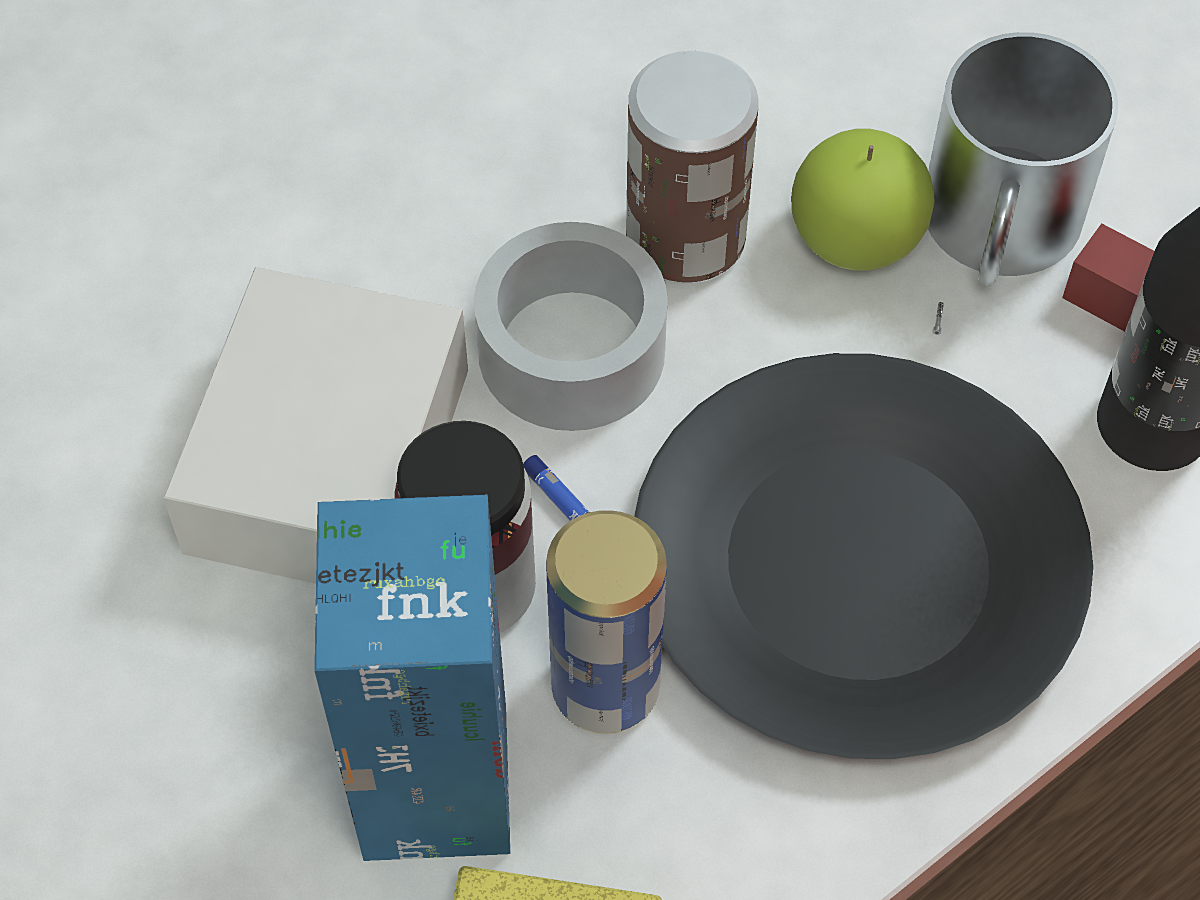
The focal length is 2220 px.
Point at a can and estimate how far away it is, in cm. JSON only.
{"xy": [606, 619], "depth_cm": 96.5}
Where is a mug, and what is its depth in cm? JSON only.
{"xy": [1021, 120], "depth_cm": 123.3}
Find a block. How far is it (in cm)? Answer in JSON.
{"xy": [1108, 276], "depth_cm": 117.2}
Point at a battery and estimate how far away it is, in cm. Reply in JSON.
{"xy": [554, 488], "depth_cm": 113.3}
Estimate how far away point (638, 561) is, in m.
0.97
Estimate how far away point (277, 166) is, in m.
1.25
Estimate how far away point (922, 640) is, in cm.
109.6
